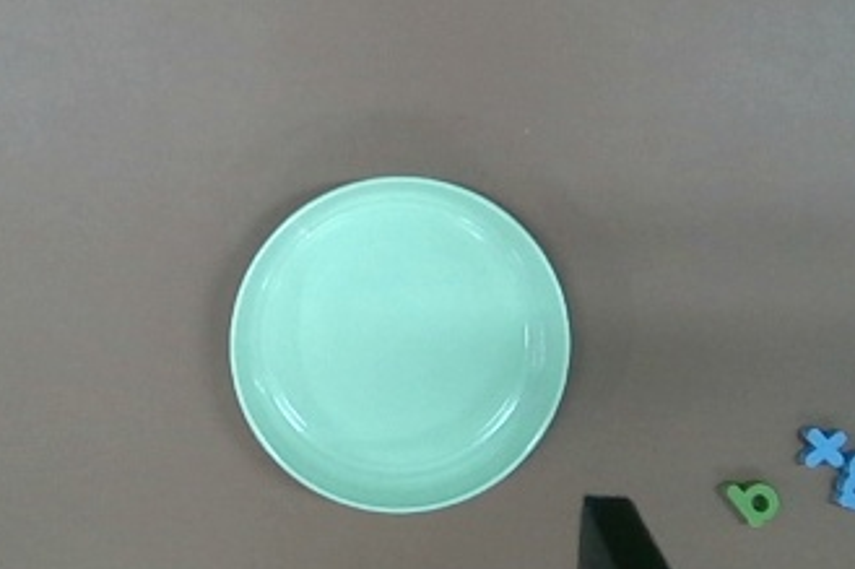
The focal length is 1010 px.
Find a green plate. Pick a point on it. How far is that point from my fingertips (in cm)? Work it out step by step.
Where the fingertips would meet: pixel (282, 552), depth ≈ 16.4 cm
Green plate: pixel (398, 341), depth ≈ 61.3 cm
Ahead = object depth − fingertip depth = 61.3 − 16.4 = 44.9 cm
Right of the fingertips ≈ 4.2 cm
Down from the fingertips ≈ 4.1 cm
Total distance = √(ahead² + right² + down²) = √(44.9² + 4.2² + 4.1²) = 45.3 cm
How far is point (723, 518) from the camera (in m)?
0.629
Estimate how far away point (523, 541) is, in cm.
62.5
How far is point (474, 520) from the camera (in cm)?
62.4
